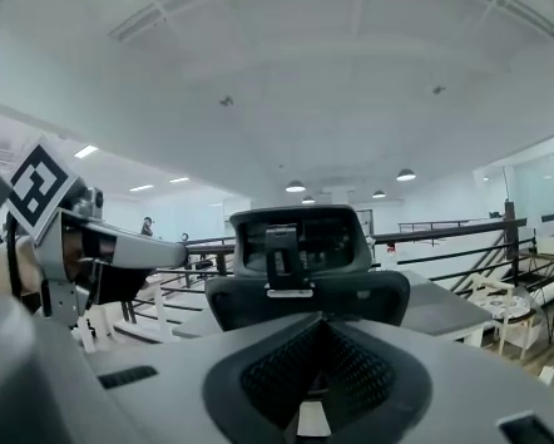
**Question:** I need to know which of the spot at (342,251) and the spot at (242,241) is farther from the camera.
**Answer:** the spot at (242,241)

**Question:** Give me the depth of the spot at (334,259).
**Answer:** 39.9 cm

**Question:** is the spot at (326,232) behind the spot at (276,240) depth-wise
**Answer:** yes

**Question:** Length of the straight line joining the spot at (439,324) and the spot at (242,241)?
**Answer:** 69.4 cm

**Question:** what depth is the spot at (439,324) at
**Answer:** 44.4 cm

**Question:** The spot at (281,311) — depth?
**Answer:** 41.8 cm

